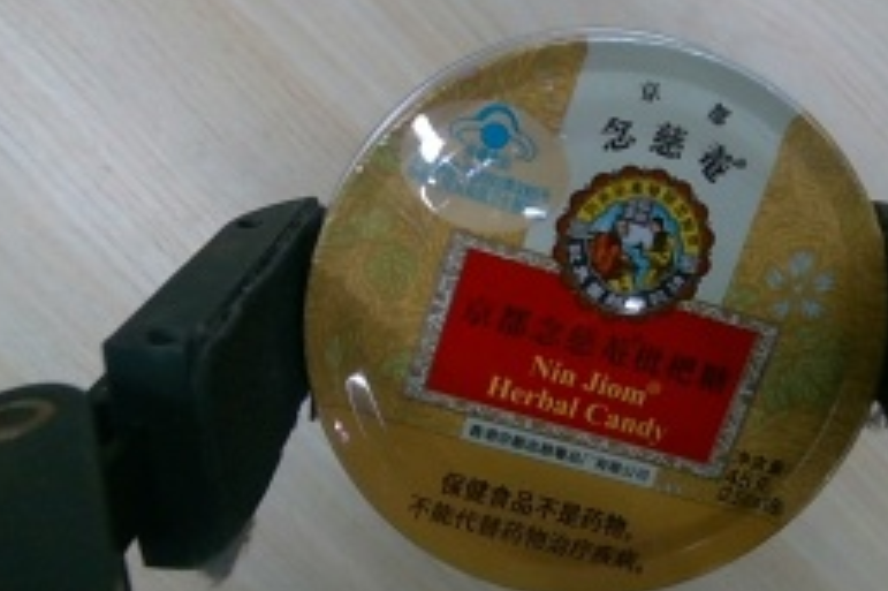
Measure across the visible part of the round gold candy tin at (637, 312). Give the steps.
Real size ≈ 6.0 cm
Edges: (309, 312), (886, 312)
Size in pixels = 886 − 309 = 577 px
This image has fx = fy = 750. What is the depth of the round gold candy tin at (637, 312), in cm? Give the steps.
Depth = focal length × real size / size in pixels = 750 × 6.0 / 577 = 7.8 cm
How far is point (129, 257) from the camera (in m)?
0.148
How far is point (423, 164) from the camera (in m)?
0.074
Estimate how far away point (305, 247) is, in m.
0.086
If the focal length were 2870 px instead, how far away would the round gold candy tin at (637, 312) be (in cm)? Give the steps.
Depth = focal length × real size / size in pixels = 2870 × 6.0 / 577 = 29.8 cm
